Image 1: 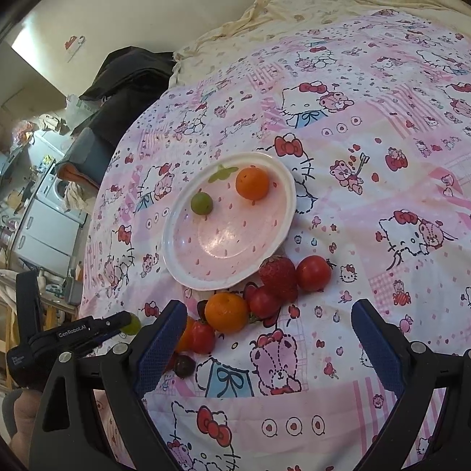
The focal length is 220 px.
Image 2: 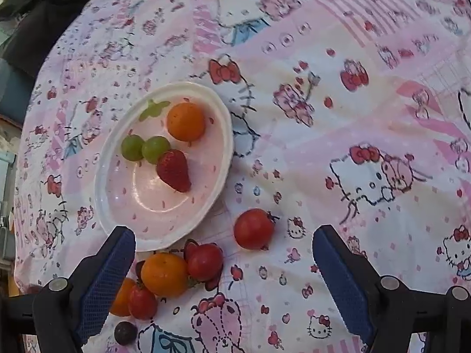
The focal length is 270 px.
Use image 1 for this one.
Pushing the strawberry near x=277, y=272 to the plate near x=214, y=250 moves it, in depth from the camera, farther
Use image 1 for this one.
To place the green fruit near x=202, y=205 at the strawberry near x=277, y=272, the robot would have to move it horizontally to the right in the image.
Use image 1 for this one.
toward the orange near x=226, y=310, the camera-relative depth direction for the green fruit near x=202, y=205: closer
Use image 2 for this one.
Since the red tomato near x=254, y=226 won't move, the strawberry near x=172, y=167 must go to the right in the image to meet it.
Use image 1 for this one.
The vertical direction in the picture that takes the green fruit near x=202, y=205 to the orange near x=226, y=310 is down.
